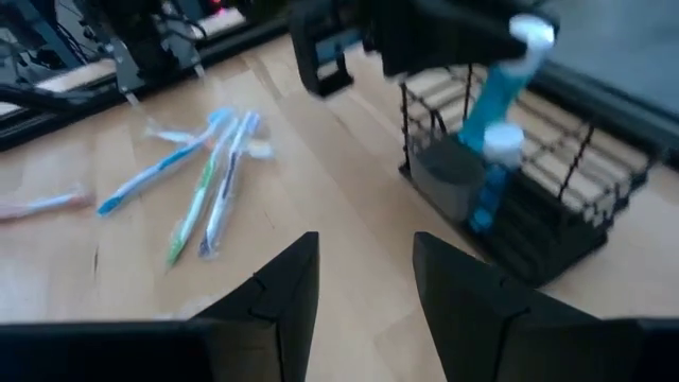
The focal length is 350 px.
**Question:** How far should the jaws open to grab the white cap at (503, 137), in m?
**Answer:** 0.02

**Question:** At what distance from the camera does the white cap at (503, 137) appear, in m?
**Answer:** 0.21

